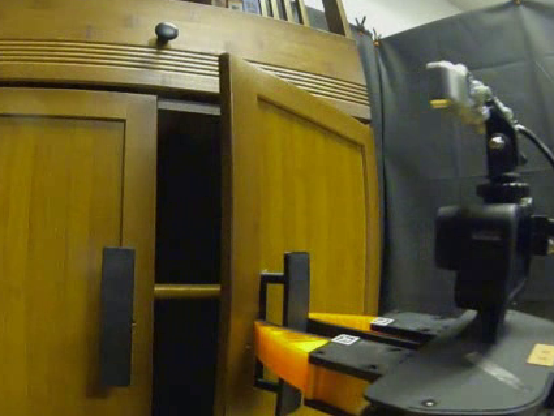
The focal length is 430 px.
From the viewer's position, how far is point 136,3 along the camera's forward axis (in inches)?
17.11

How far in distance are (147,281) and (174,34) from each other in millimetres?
311

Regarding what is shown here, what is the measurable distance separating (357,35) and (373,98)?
29.9 cm

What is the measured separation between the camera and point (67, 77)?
378 mm

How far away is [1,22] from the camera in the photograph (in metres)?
0.352

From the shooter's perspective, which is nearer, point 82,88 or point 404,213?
point 82,88

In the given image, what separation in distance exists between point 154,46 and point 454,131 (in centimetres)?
105.1

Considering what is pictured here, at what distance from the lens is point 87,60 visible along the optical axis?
39.3cm

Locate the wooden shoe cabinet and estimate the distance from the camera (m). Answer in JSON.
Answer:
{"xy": [44, 39], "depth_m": 0.374}

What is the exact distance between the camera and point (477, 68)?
1.162 metres

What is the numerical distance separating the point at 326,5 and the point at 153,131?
16.48 inches

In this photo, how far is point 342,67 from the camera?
55.0 centimetres

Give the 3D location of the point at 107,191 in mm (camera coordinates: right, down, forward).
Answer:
(-167, -21, 389)

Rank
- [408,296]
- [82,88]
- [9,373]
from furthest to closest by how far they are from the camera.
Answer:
[408,296]
[82,88]
[9,373]

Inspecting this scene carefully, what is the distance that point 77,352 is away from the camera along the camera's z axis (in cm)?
35.5

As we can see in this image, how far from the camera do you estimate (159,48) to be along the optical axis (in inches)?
17.12

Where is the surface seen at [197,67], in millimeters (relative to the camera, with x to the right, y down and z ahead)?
(-82, -185, 452)

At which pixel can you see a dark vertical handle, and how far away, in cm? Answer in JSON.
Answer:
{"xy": [119, 317], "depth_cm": 34.8}

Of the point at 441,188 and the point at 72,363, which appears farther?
the point at 441,188
